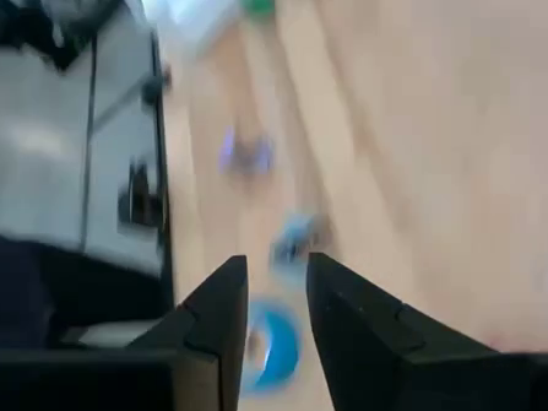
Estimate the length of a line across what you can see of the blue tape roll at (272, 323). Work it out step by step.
True size ≈ 6.2 cm
Edge pixels: (267, 390), (277, 305)
Size in the image = √((277 - 267)² + (390 - 305)²) = 86 px
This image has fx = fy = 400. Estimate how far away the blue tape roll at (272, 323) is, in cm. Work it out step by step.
Distance = focal length × true size / size in the image = 400 × 6.2 / 86 = 28.8 cm
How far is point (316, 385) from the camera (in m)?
0.279
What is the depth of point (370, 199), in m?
0.290
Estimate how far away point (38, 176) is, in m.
2.857
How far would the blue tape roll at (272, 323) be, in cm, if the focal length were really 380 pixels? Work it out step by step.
Distance = focal length × true size / size in the image = 380 × 6.2 / 86 = 27.4 cm
